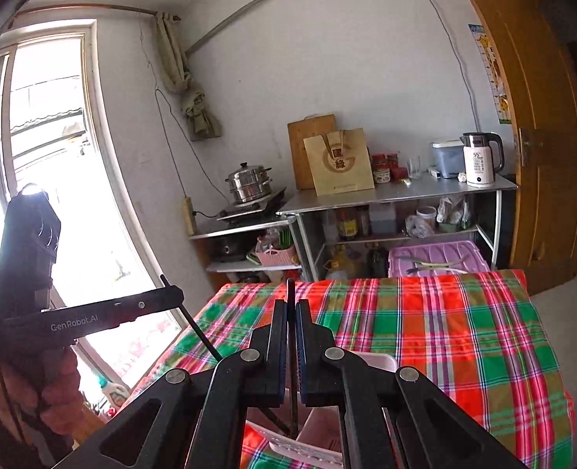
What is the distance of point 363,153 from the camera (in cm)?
111.2

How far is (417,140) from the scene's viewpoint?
119.1cm

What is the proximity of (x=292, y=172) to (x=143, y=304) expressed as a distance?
1488mm

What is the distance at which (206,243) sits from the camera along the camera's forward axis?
1569 millimetres

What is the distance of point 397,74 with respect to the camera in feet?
3.501

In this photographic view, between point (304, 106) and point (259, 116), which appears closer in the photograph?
point (304, 106)

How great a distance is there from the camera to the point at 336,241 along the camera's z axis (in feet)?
4.819

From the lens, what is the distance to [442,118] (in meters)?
1.074

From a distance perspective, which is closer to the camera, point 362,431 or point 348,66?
point 362,431

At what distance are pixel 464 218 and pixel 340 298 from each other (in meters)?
1.136

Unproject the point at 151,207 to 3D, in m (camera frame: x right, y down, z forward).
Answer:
(-0.788, -0.167, 1.215)

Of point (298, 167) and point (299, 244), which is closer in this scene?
point (299, 244)

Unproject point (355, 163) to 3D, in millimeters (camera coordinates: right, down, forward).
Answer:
(336, -364, 1146)

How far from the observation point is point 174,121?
133.8 cm

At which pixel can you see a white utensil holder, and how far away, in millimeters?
(309, 448), 151 millimeters

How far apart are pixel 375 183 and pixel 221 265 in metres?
1.079

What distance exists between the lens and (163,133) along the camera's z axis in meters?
1.267

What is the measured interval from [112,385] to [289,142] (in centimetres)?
179.5
